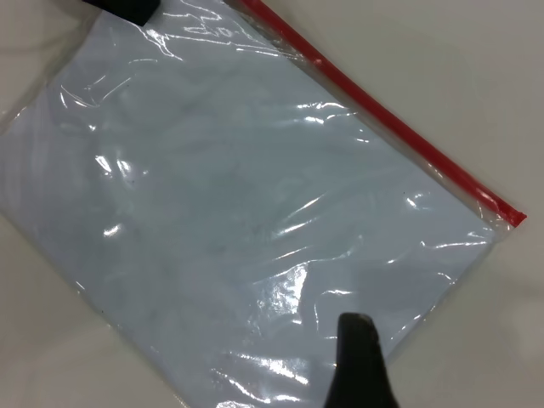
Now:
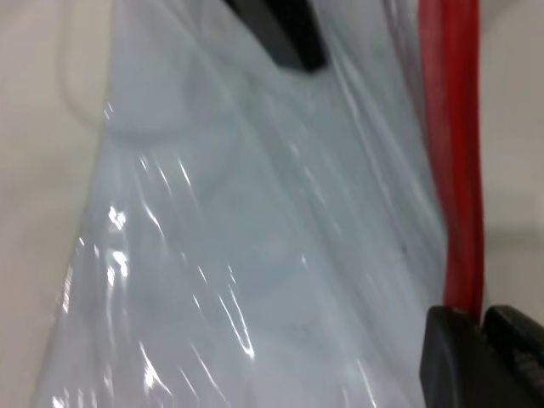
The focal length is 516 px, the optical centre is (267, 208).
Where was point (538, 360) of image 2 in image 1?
on the gripper
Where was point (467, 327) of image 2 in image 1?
on the gripper
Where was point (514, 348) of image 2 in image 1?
on the gripper
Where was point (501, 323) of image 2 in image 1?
on the gripper
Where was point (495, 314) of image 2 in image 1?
on the gripper
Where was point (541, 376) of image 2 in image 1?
on the gripper
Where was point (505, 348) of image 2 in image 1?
on the gripper
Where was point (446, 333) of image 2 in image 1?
on the gripper
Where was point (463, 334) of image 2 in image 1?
on the gripper
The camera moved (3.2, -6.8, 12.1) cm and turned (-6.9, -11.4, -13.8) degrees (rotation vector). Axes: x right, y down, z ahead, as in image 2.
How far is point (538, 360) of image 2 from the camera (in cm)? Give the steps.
In image 1: it moves with the camera, so can't triangulate
Estimated depth ≈ 10.0 cm
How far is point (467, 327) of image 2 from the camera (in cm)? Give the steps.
In image 1: it moves with the camera, so can't triangulate
Estimated depth ≈ 11.3 cm
